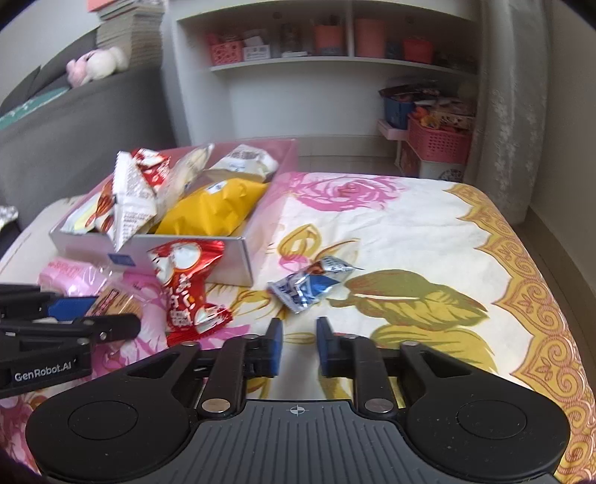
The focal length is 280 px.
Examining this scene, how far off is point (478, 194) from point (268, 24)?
973 millimetres

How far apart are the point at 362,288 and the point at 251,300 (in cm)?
8.1

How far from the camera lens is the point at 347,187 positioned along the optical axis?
1.029 feet

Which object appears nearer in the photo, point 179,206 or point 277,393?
point 277,393

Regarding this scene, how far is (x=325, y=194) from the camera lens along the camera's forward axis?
30.4 centimetres

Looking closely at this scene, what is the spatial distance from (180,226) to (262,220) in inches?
2.59

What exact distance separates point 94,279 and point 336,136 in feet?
3.664

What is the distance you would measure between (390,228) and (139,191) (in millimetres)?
225

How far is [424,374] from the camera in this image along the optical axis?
66 millimetres

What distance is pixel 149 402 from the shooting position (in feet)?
0.173

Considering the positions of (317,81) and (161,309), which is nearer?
(161,309)

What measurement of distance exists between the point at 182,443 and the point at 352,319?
15.0 centimetres

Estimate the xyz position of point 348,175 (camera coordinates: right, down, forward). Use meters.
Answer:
(0.063, -0.103, 0.335)

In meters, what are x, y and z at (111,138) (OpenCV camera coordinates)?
(-0.574, -0.365, 0.653)

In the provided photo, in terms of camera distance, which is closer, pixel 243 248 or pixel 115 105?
pixel 243 248

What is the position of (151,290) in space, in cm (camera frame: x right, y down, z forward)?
(-12.3, 2.7, 20.9)

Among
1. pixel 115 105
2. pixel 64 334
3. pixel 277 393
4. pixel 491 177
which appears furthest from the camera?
pixel 115 105

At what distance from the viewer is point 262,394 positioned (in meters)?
0.146

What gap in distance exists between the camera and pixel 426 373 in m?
0.066

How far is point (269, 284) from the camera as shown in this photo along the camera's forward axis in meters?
0.205

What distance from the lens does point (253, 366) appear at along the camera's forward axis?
9.2 cm

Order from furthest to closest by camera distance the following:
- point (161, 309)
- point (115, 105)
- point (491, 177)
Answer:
point (115, 105), point (491, 177), point (161, 309)

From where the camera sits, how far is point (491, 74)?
0.441 metres
